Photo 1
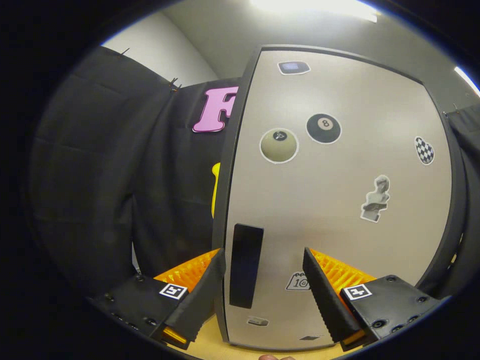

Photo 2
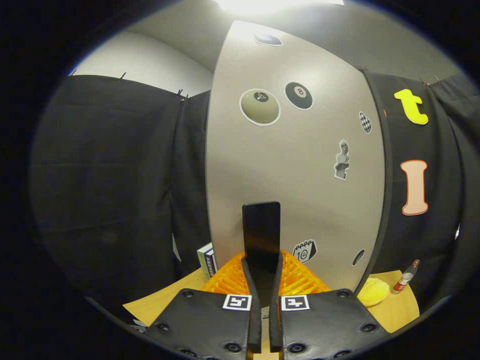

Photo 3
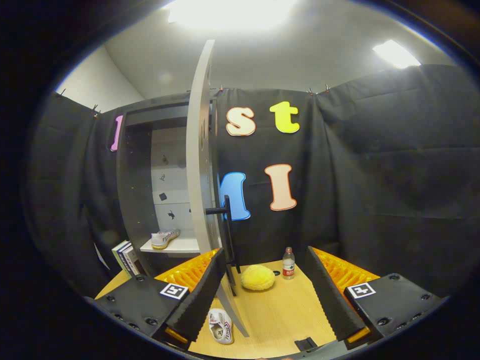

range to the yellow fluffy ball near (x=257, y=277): 650 millimetres
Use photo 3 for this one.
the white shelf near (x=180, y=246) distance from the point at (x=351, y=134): 1103 millimetres
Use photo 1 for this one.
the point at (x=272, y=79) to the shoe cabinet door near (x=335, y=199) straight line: 211 millimetres
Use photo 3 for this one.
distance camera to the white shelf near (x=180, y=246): 553 millimetres
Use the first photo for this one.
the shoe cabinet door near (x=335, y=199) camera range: 155 millimetres
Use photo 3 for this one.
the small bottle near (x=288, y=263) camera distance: 694 millimetres
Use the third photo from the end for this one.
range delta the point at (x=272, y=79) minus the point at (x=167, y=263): -495 millimetres
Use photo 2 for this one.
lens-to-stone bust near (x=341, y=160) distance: 183 millimetres
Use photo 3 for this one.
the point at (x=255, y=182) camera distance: 968 millimetres
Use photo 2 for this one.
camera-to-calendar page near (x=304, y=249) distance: 169 millimetres
